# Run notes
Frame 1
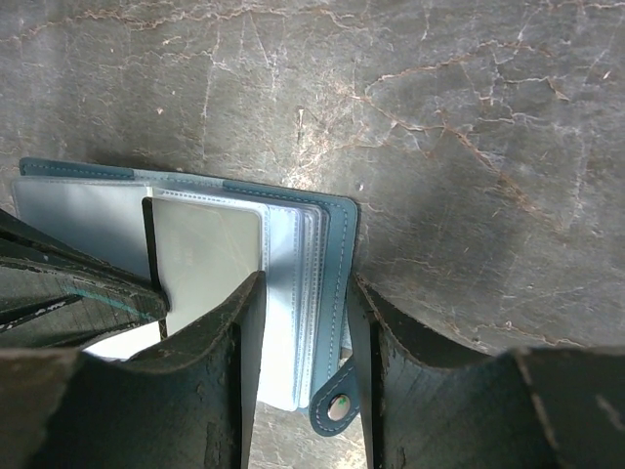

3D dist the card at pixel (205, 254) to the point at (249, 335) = 6.6 cm
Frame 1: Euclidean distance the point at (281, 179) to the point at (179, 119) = 5.3 cm
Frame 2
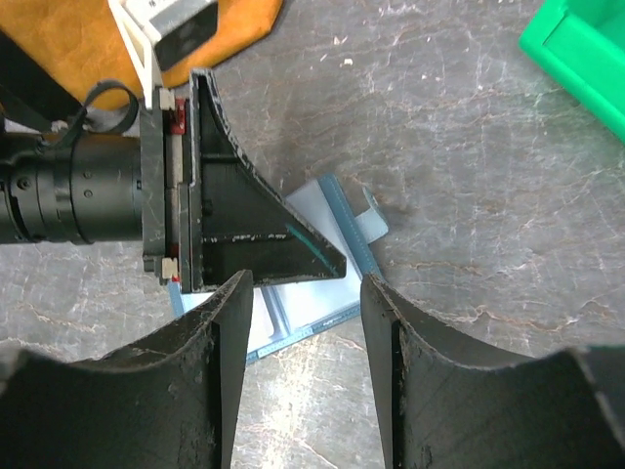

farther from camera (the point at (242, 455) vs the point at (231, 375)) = the point at (242, 455)
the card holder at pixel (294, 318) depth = 26.9 cm
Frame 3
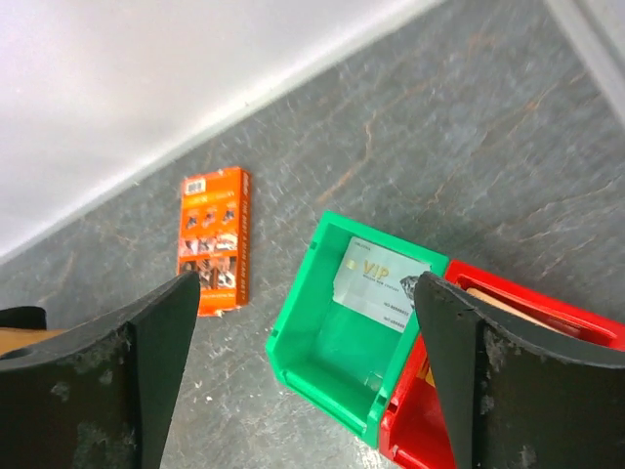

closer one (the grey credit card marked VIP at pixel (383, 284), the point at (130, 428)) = the point at (130, 428)
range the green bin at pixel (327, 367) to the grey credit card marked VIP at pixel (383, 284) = 10.9 cm
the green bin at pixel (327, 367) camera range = 40.2 cm
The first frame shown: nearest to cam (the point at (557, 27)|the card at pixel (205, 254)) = the point at (557, 27)
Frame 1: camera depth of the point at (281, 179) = 15.3 cm
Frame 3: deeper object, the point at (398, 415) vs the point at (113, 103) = the point at (113, 103)
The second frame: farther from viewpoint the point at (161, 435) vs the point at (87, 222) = the point at (87, 222)
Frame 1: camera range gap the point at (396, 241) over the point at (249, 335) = 3.9 cm
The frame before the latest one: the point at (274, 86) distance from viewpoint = 32.9 cm
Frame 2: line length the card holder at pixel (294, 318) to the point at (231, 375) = 16.2 cm
